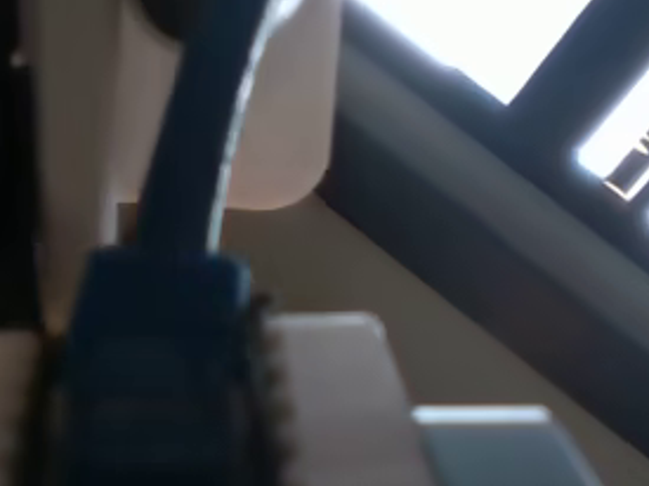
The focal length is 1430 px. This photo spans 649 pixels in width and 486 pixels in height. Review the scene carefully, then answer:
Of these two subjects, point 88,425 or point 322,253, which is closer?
point 88,425

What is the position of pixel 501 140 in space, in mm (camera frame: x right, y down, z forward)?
(287, -166, 2434)

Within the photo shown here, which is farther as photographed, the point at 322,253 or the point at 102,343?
the point at 322,253

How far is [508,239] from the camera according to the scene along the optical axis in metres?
2.322

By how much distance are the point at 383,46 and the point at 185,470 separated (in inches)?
90.68

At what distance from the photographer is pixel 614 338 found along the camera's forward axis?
2.341m

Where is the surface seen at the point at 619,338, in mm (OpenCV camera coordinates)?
(463, 154, 2339)

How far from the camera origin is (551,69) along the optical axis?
2.399m

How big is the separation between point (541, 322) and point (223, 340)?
2.299 metres

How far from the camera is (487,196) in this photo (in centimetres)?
234.8

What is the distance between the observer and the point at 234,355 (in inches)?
4.63

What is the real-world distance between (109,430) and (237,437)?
1.0 centimetres

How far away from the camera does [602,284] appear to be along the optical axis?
2348mm

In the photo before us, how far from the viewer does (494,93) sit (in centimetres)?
244.1

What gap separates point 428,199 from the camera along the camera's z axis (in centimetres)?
232.3

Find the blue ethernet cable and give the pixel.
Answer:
(201, 53)

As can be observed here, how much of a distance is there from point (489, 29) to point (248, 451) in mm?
2363
